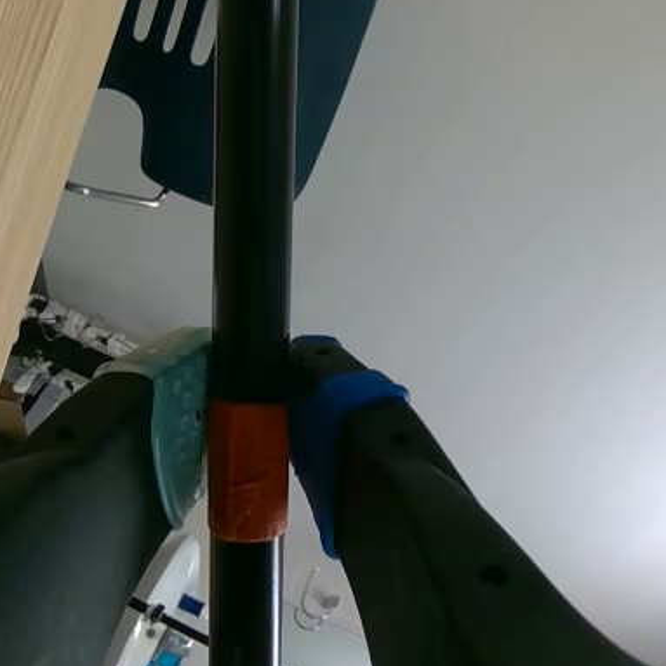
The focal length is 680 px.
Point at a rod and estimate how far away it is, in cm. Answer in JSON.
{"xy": [251, 185], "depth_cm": 10.7}
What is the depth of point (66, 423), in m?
0.089
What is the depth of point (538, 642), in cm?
5.8
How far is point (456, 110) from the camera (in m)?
1.158
